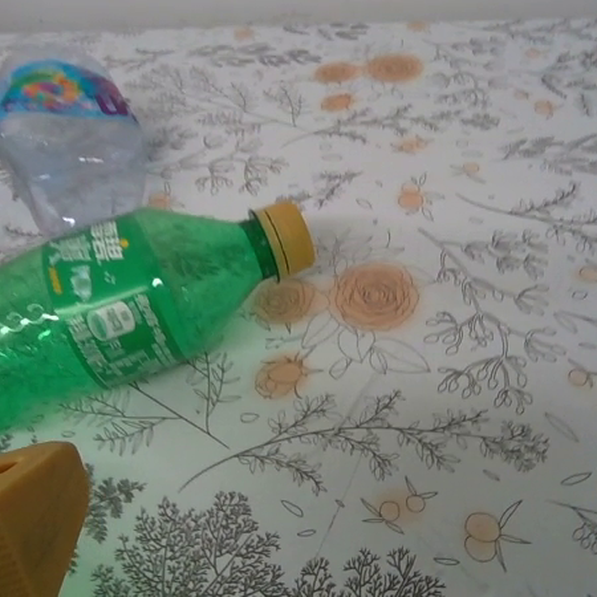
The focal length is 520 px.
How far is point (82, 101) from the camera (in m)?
0.278
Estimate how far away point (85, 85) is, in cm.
28.4
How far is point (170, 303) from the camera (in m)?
0.182
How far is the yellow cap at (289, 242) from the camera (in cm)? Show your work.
Physical size ≈ 2.9 cm
Opposite edges: (274, 205), (301, 271)
Size in pixels = sqrt((301 - 274)^2 + (271 - 205)^2) = 71 px
Depth = focal length * physical size / size in pixels = 520 * 2.9 / 71 = 21.2 cm
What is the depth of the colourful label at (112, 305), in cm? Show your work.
Physical size ≈ 5.6 cm
Opposite edges: (86, 229), (138, 377)
Size in pixels = sqrt((138 - 86)^2 + (377 - 229)^2) = 157 px
Depth = focal length * physical size / size in pixels = 520 * 5.6 / 157 = 18.5 cm
